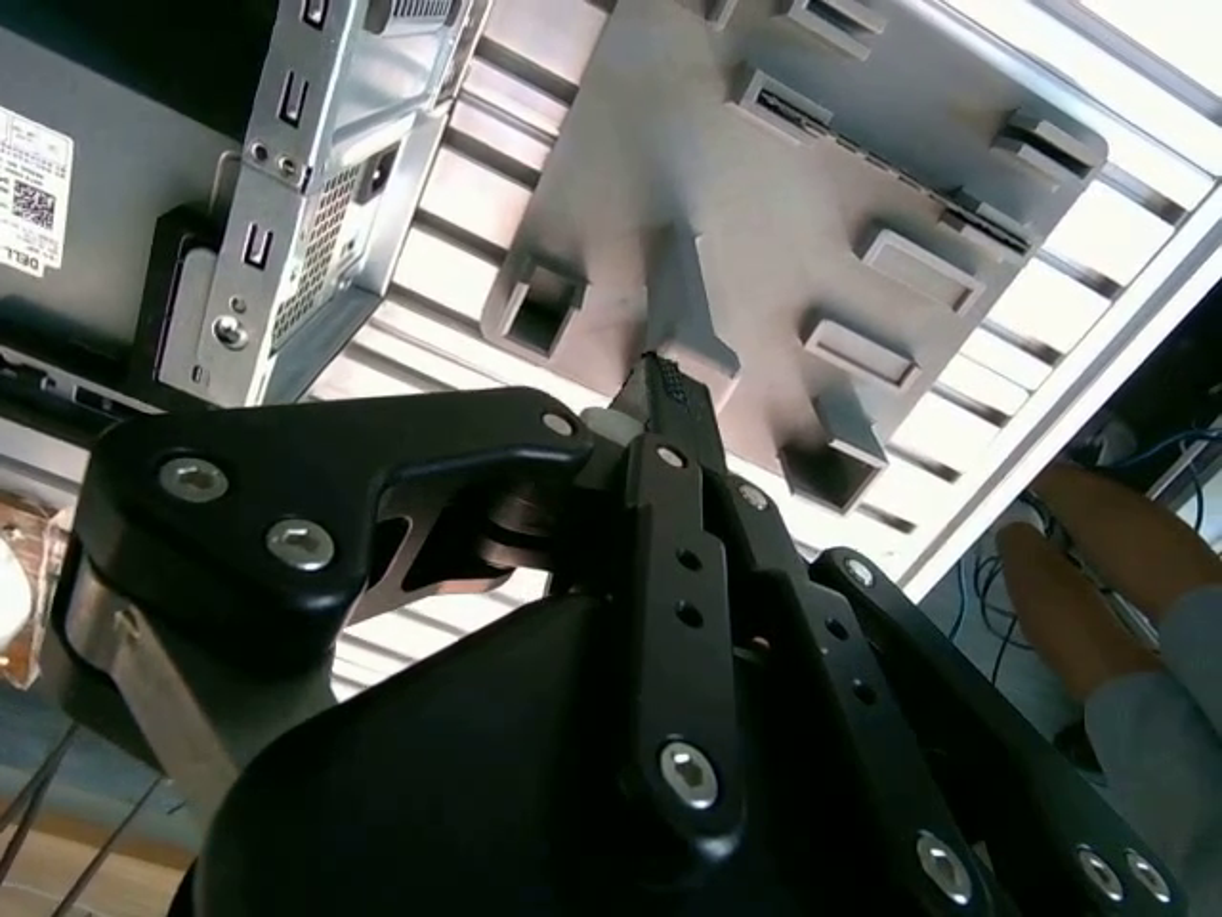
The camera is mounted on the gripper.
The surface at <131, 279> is 15.8 centimetres above the table.
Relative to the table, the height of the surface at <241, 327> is 17.1 centimetres.
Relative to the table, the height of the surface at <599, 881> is 32.2 centimetres.
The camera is 35.6 centimetres above the table.
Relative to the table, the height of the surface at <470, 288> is 0.0 centimetres.
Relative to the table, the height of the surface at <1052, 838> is 30.6 centimetres.
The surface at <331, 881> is 32.7 centimetres above the table.
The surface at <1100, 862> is 30.8 centimetres above the table.
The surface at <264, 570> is 30.2 centimetres above the table.
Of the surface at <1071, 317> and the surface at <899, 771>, the surface at <1071, 317> is lower.
